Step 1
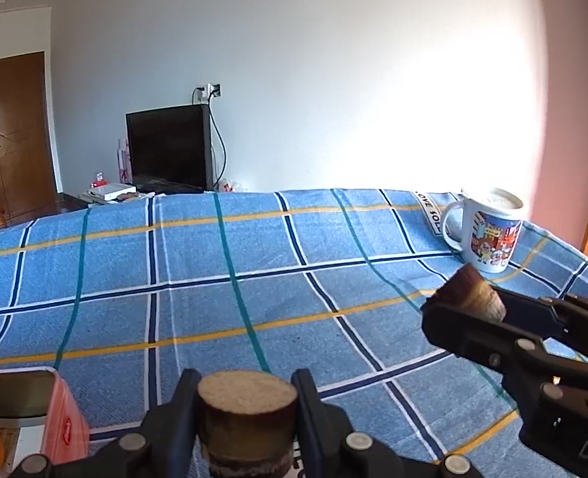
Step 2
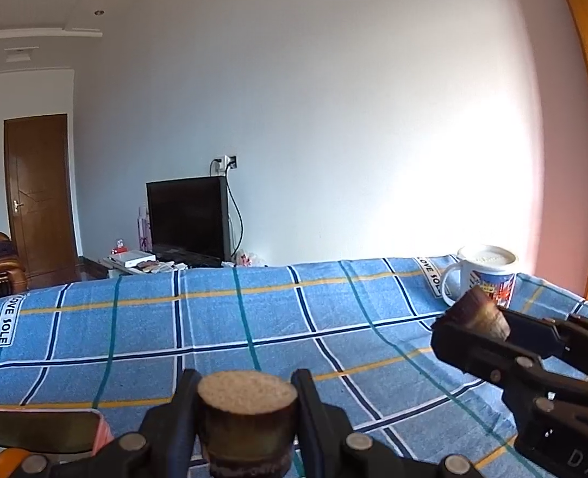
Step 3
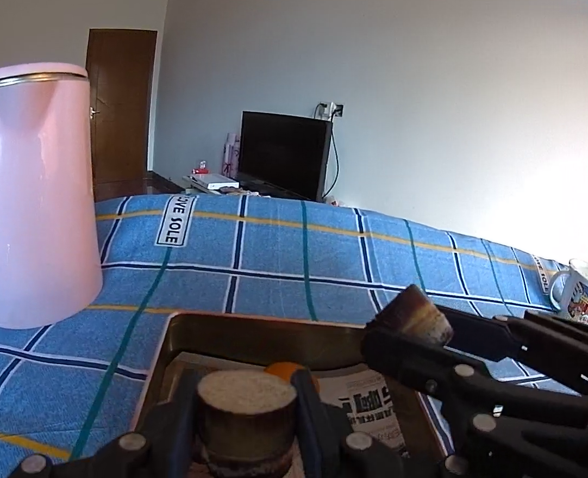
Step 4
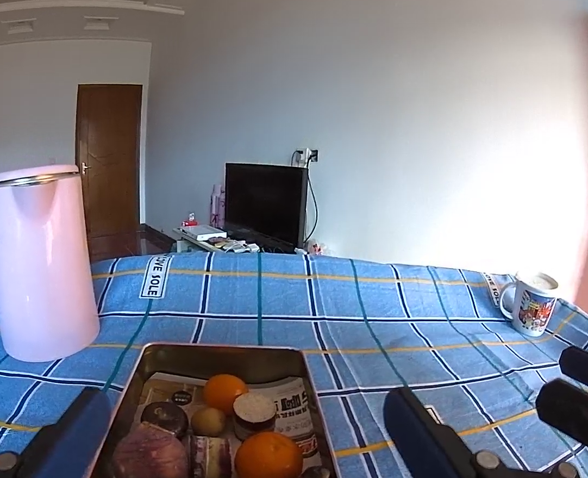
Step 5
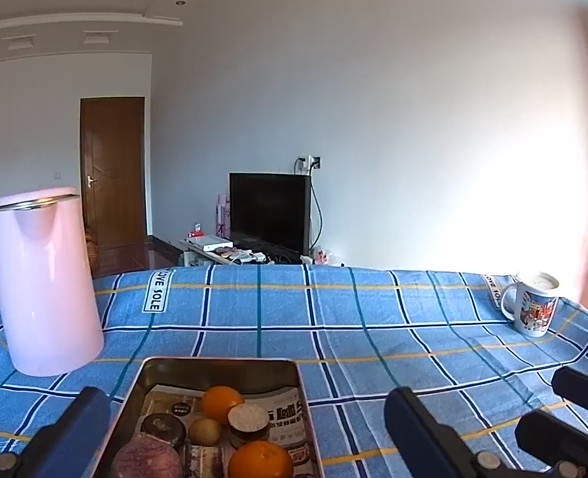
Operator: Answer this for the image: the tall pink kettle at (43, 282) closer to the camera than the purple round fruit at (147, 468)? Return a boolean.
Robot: False
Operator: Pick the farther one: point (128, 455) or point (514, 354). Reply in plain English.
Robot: Farther: point (514, 354)
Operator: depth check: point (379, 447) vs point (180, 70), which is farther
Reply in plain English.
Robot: Point (180, 70) is more distant.
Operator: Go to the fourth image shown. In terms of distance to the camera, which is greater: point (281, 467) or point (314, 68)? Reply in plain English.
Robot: It would be point (314, 68).
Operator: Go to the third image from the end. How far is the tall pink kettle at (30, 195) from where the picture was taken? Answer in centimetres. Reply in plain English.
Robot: 18.9cm or so.
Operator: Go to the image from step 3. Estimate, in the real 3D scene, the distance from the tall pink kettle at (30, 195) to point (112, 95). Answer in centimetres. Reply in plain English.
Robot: Somewhere around 422.7cm.
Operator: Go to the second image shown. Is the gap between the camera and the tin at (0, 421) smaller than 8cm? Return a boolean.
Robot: False
